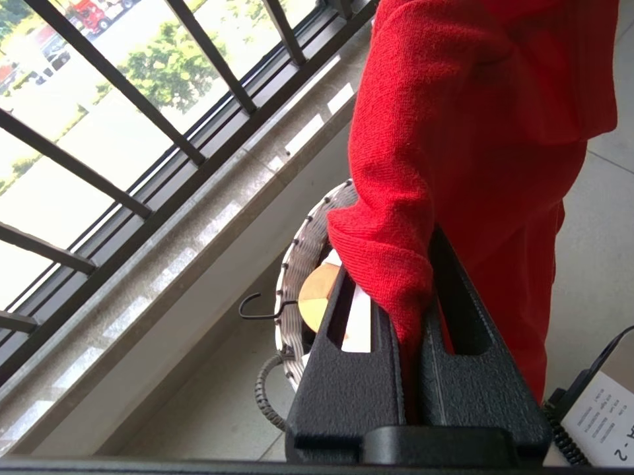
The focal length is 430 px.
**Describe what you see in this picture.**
A black gripper holds a piece of red fabric above a round woven basket on a tiled floor, beside a barred window with greenery outside.

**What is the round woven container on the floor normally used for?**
It is normally used for holding laundry or other household items.

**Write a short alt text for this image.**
A black gripper pinching red cloth over a basket near a sunlit, barred window.

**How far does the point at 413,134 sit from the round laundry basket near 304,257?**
That's roughly 57.7 cm.

